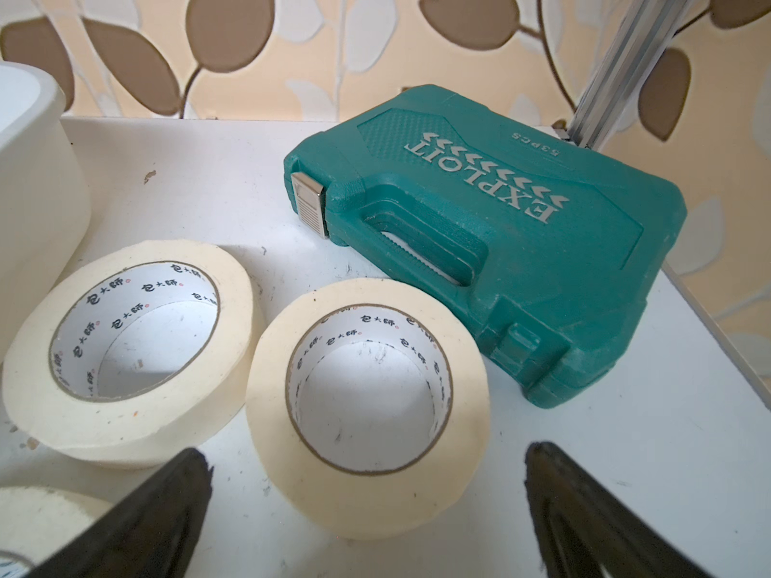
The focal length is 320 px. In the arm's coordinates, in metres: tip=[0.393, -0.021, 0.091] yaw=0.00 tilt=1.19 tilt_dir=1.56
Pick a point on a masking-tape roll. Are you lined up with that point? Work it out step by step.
Masking-tape roll: pixel (127, 360)
Going straight down, the gripper lands at: (367, 503)
Offset right in the image ≈ -0.142 m
Offset up in the image ≈ 0.072 m
Image right, in the arm's axes = (cos(yaw), sin(yaw)) = (cos(0.00), sin(0.00)) = (1.000, 0.000)
Image up, in the arm's axes = (-sin(yaw), cos(yaw)) = (0.000, 1.000)
Move = offset right × image right + offset up × image up = -0.142 × (1.000, 0.000) + 0.072 × (0.000, 1.000) = (-0.142, 0.072) m
Target = tip + move = (0.393, -0.021) + (-0.142, 0.072) = (0.251, 0.051) m
Length of the move = √((-0.142)² + 0.072²) = 0.159 m
Lined up (within 0.02 m)? 0.159 ≥ 0.02, so no
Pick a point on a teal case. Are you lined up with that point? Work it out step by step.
Teal case: pixel (545, 225)
Going straight down, the gripper lands at: (367, 503)
Offset right in the image ≈ 0.113 m
Offset up in the image ≈ 0.138 m
Image right, in the arm's axes = (cos(yaw), sin(yaw)) = (cos(0.00), sin(0.00)) = (1.000, 0.000)
Image up, in the arm's axes = (-sin(yaw), cos(yaw)) = (0.000, 1.000)
Move = offset right × image right + offset up × image up = 0.113 × (1.000, 0.000) + 0.138 × (0.000, 1.000) = (0.113, 0.138) m
Target = tip + move = (0.393, -0.021) + (0.113, 0.138) = (0.506, 0.117) m
Length of the move = √(0.113² + 0.138²) = 0.178 m
Lined up (within 0.02 m)? 0.178 ≥ 0.02, so no
